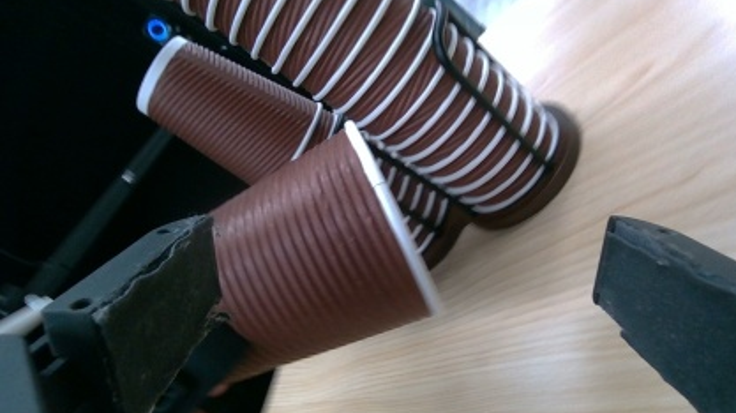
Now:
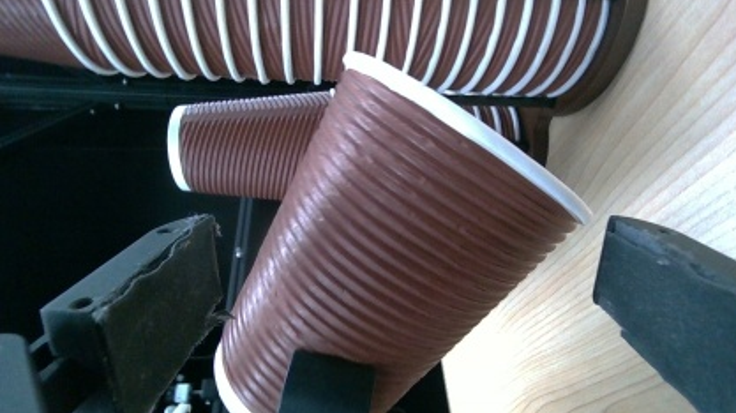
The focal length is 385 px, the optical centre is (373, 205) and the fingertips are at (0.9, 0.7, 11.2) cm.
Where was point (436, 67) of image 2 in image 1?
[412, 144]
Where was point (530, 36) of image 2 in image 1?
[485, 162]
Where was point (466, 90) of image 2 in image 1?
[423, 171]
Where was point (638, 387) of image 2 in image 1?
out of view
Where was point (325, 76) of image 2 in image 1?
[326, 99]
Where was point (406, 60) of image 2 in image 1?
[393, 127]
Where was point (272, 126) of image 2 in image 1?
[255, 107]
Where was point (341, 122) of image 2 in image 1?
[321, 168]
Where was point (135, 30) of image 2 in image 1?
out of view
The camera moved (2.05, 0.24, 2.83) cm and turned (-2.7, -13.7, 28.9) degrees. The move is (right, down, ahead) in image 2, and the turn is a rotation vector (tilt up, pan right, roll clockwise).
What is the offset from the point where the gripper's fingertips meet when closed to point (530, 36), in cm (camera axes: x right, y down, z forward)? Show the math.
In image 1: (485, 162)
Lens distortion: small
Without the rotation = (485, 162) rotated by (2.7, 13.7, -28.9) degrees = (547, 61)
Parallax in y = 61 - 36 = 25 px
Pixels from centre = 61 - 205 = -144 px
Depth = (focal length * move down - pixels from centre * move ahead) / parallax = (385 * 0.24 - (-144) * 2.83) / 25 = (92.4 - (-407.52)) / 25 = 499.92 / 25 = 20.0 cm
Right of the camera = (x - centre x) * depth / focal length = (530 - 373) * 20.0 / 385 = 8.2 cm
Down from the camera = (y - centre y) * depth / focal length = (36 - 205) * 20.0 / 385 = -8.8 cm
From the fingertips = (right, down, depth) - fingertips = (8.2, -8.8, 20.0) - (0.9, 0.7, 11.2) = (7.3, -9.5, 8.8) cm
If I closed now, would that point be between the fingertips? no
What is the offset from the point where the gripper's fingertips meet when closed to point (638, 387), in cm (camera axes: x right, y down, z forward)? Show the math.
In image 1: out of view, so can't triangulate
Depth by eye ≈ 18.7 cm
Right of the camera = (x - centre x) * depth / focal length = (638 - 373) * 18.7 / 385 = 12.9 cm
Down from the camera = (y - centre y) * depth / focal length = (387 - 205) * 18.7 / 385 = 8.8 cm
From the fingertips = (right, down, depth) - fingertips = (12.9, 8.8, 18.7) - (0.9, 0.7, 11.2) = (12.0, 8.1, 7.5) cm
If I closed now, would that point be between the fingertips? no
